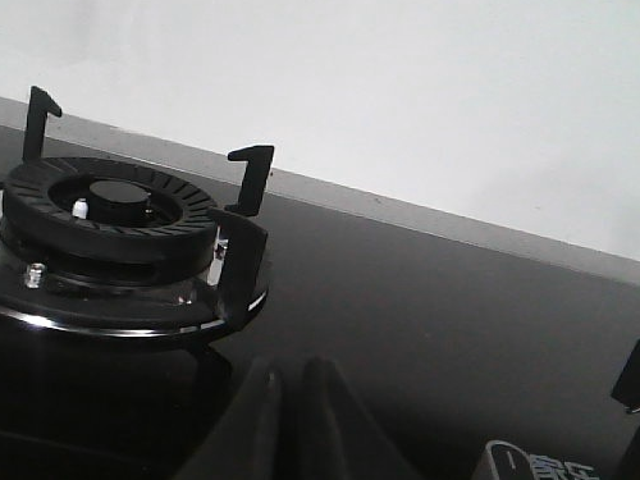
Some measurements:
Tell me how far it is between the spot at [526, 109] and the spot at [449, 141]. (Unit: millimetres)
73 millimetres
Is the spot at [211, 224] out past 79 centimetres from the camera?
no
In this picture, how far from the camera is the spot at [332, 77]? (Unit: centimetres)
57 centimetres
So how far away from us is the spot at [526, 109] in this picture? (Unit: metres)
0.59 metres
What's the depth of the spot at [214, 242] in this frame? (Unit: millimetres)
344 millimetres
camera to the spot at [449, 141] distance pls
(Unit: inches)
23 inches
